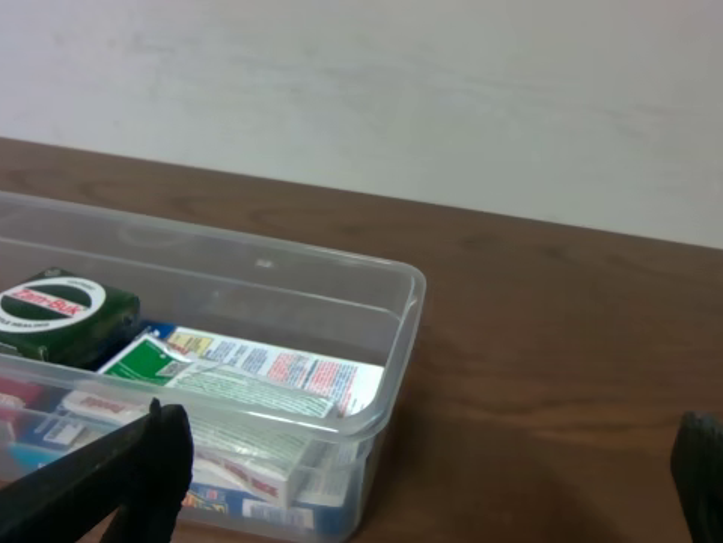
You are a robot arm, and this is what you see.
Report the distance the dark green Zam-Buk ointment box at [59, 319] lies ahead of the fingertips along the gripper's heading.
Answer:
~0.157 m
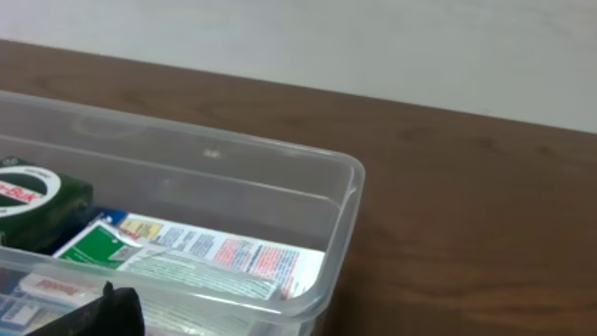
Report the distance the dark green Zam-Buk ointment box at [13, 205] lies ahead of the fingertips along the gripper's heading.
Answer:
~0.157 m
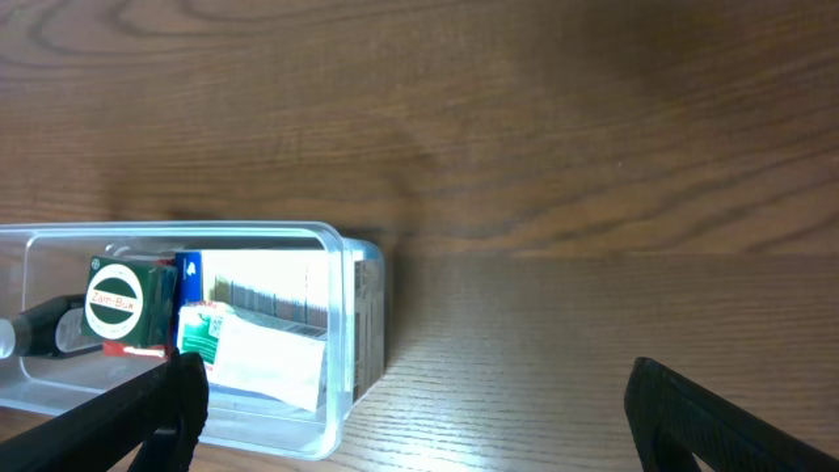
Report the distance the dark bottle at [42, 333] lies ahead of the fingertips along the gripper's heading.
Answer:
~0.194 m
